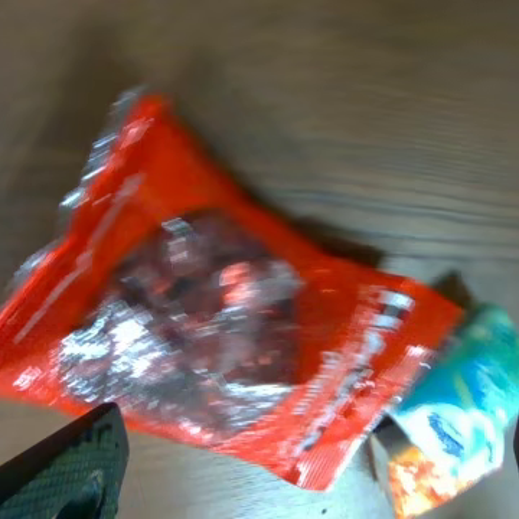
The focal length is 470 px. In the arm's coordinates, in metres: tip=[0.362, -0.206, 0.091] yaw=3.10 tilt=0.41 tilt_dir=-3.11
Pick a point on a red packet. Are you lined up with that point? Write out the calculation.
Red packet: at (206, 323)
Going straight down, the gripper lands at: (235, 276)
Gap right in the image ≈ -0.011 m
Gap up in the image ≈ -0.015 m
Image right, in the arm's axes = (cos(yaw), sin(yaw)) = (cos(3.10), sin(3.10)) = (-0.999, 0.042)
Image up, in the arm's axes = (-sin(yaw), cos(yaw)) = (-0.042, -0.999)
Move = gap right × image right + gap up × image up = -0.011 × (-0.999, 0.042) + (-0.015) × (-0.042, -0.999) = (0.012, 0.015) m
Goal = tip + move = (0.362, -0.206) + (0.012, 0.015) = (0.374, -0.191) m
Length of the move = √(0.012² + 0.015²) = 0.019 m
Lined up (within 0.02 m)? 0.019 < 0.02, so yes
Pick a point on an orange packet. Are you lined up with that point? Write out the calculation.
Orange packet: at (330, 325)
Going straight down, the gripper lands at: (235, 276)
Gap right in the image ≈ 0.036 m
Gap up in the image ≈ -0.029 m
Image right, in the arm's axes = (cos(yaw), sin(yaw)) = (cos(3.10), sin(3.10)) = (-0.999, 0.042)
Image up, in the arm's axes = (-sin(yaw), cos(yaw)) = (-0.042, -0.999)
Move = gap right × image right + gap up × image up = 0.036 × (-0.999, 0.042) + (-0.029) × (-0.042, -0.999) = (-0.035, 0.030) m
Goal = tip + move = (0.362, -0.206) + (-0.035, 0.030) = (0.327, -0.176) m
Length of the move = √((-0.035)² + 0.030²) = 0.046 m
Lined up (within 0.02 m)? 0.046 ≥ 0.02, so no
